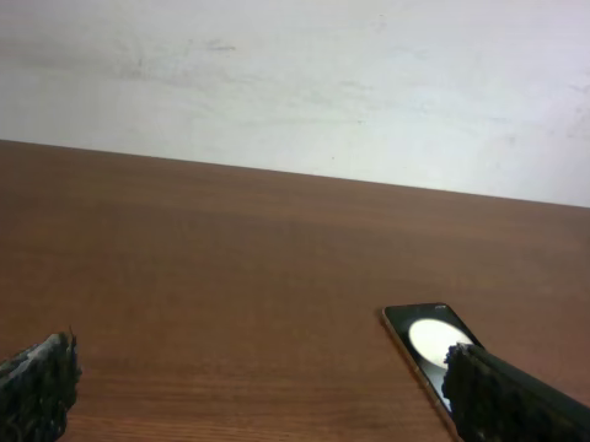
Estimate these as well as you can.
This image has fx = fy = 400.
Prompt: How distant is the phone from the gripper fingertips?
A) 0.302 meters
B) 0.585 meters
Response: A

